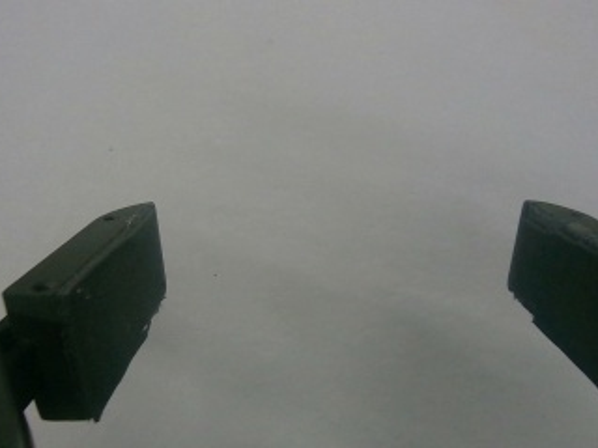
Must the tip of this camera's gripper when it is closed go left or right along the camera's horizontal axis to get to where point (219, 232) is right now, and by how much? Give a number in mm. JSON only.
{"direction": "left", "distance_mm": 38}

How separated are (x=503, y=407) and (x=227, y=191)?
0.364 feet

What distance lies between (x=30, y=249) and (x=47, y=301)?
9.1 cm

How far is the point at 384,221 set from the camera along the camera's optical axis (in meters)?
0.14

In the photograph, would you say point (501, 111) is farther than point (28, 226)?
Yes

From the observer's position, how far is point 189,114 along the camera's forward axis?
162mm

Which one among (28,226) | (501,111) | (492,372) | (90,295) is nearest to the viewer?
(90,295)

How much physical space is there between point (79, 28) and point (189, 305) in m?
0.14

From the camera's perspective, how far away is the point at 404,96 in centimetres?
16.6

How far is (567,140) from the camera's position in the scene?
156 mm

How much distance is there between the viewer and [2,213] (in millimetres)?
144

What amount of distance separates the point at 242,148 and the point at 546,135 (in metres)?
0.12

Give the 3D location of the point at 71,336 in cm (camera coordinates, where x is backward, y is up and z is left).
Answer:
(-6.4, -1.8, 3.6)

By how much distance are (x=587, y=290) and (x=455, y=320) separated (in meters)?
0.06

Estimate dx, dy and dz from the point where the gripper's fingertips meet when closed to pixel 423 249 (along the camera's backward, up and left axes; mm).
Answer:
(-24, -2, -31)

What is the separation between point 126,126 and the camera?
0.527ft

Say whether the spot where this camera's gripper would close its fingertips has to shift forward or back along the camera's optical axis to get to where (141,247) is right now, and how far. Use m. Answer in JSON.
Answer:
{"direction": "back", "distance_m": 0.027}

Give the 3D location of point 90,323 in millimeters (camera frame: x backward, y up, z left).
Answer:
(-69, -17, 35)

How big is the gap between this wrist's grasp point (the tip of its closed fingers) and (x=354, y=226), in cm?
2.9

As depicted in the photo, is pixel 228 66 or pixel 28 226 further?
pixel 228 66

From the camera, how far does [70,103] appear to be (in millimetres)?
166

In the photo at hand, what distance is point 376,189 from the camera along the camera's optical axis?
147 millimetres

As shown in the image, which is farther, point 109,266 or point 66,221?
point 66,221

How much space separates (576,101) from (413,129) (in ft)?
0.24

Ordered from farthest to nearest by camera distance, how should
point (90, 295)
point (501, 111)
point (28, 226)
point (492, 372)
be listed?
point (501, 111), point (28, 226), point (492, 372), point (90, 295)

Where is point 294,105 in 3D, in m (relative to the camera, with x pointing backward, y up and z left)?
(-0.164, 0.048, 0.002)

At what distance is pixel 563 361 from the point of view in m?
0.12
